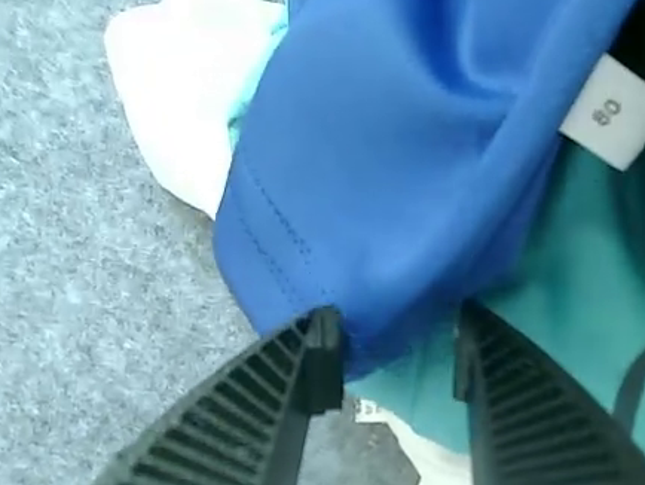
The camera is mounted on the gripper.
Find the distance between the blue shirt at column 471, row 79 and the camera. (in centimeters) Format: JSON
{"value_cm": 11.7}
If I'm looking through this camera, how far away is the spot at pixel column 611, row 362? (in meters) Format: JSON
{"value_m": 0.128}
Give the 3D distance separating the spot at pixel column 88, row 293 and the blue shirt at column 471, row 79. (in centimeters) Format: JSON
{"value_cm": 15.6}
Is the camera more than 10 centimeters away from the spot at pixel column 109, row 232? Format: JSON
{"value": true}
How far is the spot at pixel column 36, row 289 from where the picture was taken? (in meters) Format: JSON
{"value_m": 0.230}
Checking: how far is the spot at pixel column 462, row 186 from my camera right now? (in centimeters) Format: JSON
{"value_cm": 11.7}
